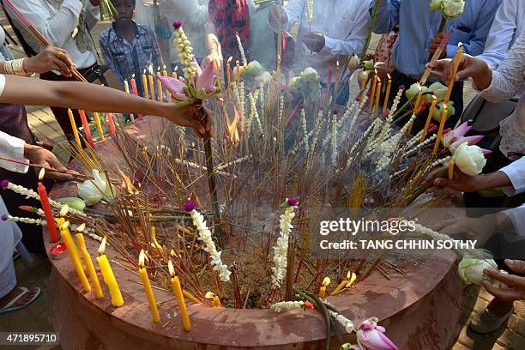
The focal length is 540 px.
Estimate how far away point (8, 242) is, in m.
1.66
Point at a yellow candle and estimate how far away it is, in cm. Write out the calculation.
Position in the image: (148, 289)
Edge pixels: (141, 250), (157, 322)
Span in the image = sqrt((157 - 141)^2 + (322 - 250)^2) = 74 px
Actual span ≈ 13.0 cm
Distance from the camera = focal length * actual span / span in the image = 540 * 13.0 / 74 = 94.9 cm
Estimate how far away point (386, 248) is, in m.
1.15
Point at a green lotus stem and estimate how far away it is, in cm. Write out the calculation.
Position in the image: (211, 178)
Edge pixels: (201, 100), (221, 246)
Span in the image = sqrt((221 - 201)^2 + (246 - 100)^2) = 147 px
Actual span ≈ 32.4 cm
Distance from the camera = focal length * actual span / span in the image = 540 * 32.4 / 147 = 119.0 cm
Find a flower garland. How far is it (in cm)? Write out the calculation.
Position in the image: (283, 242)
Edge pixels: (275, 287), (291, 197)
Span in the image = sqrt((291 - 275)^2 + (287 - 197)^2) = 91 px
Actual span ≈ 16.6 cm
Distance from the camera = focal length * actual span / span in the image = 540 * 16.6 / 91 = 98.5 cm
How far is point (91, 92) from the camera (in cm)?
112.8
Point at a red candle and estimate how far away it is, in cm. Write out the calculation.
Position in the image: (47, 209)
Edge pixels: (40, 170), (54, 242)
Span in the image = sqrt((54 - 40)^2 + (242 - 170)^2) = 73 px
Actual span ≈ 15.2 cm
Distance from the camera = focal length * actual span / span in the image = 540 * 15.2 / 73 = 112.4 cm
